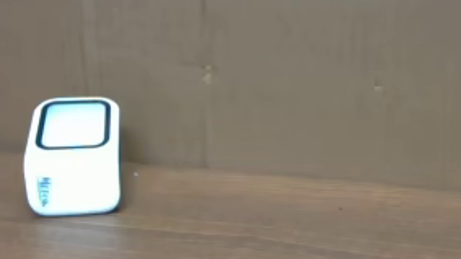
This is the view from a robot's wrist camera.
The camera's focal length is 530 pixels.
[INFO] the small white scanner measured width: 88mm
